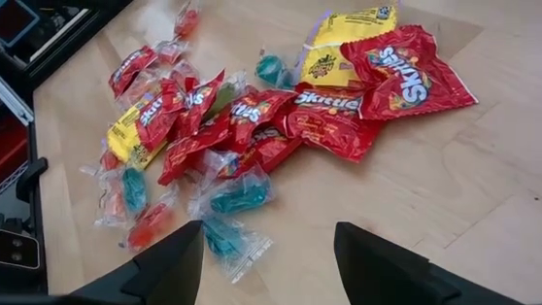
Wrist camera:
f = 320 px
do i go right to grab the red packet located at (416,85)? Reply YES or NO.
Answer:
YES
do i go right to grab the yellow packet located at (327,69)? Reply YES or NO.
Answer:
YES
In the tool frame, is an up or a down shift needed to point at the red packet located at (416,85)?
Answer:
up
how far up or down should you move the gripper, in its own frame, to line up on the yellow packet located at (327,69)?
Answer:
48 millimeters up
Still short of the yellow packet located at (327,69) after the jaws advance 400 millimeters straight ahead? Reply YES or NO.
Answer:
NO
